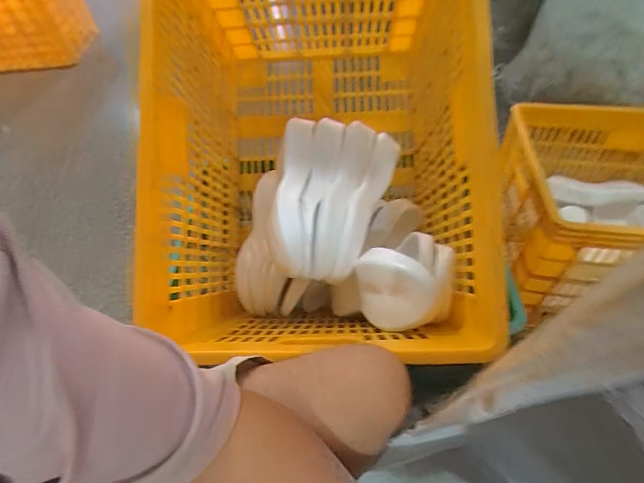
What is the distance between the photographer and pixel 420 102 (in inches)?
34.82

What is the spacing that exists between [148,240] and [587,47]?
70.19 inches

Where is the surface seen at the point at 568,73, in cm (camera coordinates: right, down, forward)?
(107.4, -73.2, 157.6)

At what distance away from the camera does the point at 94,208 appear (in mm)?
1398

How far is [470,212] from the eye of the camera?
0.53 meters

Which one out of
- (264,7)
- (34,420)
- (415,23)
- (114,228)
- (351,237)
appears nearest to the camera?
(34,420)

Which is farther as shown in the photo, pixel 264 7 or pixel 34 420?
pixel 264 7

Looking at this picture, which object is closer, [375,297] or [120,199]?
[375,297]

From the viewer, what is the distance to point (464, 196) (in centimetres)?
54.5

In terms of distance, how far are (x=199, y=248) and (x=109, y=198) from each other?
1.08 meters

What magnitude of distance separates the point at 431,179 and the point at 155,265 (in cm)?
54.8

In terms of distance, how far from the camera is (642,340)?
0.10 meters

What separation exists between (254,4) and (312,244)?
1.555 feet

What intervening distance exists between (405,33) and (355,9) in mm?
140

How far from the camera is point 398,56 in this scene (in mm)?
1010

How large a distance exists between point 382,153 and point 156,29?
1.418ft

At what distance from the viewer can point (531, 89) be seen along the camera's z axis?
5.608 ft

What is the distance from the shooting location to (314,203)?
638 mm

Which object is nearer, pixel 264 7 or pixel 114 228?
pixel 264 7

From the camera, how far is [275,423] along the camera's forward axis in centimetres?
27.9

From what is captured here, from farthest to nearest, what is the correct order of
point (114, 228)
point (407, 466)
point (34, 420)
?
point (114, 228)
point (407, 466)
point (34, 420)

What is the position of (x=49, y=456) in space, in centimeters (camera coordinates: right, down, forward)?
(-13.5, 10.7, 18.0)

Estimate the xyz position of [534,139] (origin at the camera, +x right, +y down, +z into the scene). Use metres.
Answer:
(0.653, -0.313, 1.112)
